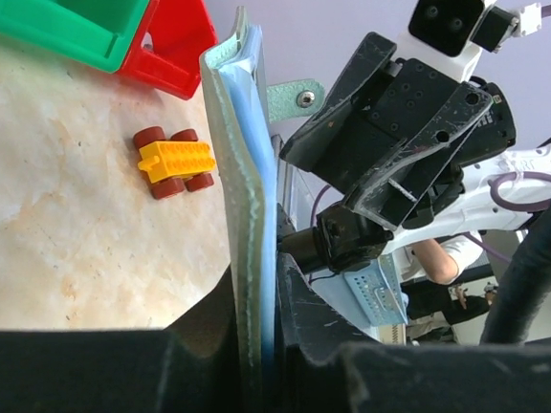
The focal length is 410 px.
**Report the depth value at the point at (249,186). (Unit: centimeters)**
8.1 centimeters.

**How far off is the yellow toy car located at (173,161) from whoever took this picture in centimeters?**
35.9 centimeters.

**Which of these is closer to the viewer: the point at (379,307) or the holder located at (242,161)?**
The holder located at (242,161).

